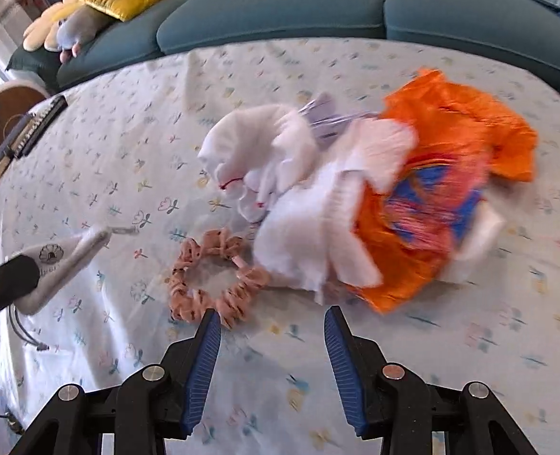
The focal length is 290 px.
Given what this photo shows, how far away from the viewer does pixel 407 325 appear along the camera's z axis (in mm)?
167

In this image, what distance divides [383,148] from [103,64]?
1.194 m

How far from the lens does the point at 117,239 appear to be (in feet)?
0.833

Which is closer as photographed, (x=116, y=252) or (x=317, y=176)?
(x=317, y=176)

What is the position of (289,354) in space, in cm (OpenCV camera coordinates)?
(0.6, 8.0, 17.5)

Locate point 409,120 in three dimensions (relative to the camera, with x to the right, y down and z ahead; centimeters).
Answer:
(8.0, -6.7, 16.3)

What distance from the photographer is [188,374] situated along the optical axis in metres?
0.080

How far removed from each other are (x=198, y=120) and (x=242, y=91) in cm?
6.4

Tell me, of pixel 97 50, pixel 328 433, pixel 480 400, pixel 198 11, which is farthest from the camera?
pixel 97 50

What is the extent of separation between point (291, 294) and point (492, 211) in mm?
141

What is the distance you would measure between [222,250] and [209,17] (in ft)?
2.722

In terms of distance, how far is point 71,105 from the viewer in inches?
18.39

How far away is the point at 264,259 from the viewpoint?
20.0cm

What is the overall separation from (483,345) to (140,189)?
0.326 meters

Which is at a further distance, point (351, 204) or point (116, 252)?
point (116, 252)

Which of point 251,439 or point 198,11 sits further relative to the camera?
point 198,11

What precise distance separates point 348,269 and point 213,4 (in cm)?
92.5

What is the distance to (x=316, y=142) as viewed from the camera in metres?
0.178

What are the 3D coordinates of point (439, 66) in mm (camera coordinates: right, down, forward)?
(192, -197, 280)

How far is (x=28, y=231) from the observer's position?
1.020 ft

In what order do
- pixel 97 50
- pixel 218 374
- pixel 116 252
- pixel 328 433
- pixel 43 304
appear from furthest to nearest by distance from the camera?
1. pixel 97 50
2. pixel 116 252
3. pixel 218 374
4. pixel 328 433
5. pixel 43 304

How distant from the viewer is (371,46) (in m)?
0.319

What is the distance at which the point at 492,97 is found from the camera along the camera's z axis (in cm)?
20.9
